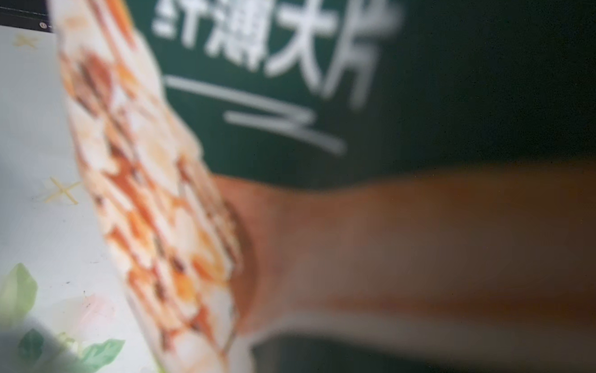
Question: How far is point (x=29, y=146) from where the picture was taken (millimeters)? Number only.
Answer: 283

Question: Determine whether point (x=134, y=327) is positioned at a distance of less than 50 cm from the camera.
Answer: Yes

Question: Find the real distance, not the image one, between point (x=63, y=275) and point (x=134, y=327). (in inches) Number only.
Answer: 2.6

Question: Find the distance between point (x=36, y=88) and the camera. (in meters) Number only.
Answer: 0.321

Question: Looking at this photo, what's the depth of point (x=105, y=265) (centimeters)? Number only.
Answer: 24.7

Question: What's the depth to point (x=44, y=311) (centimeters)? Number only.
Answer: 21.5

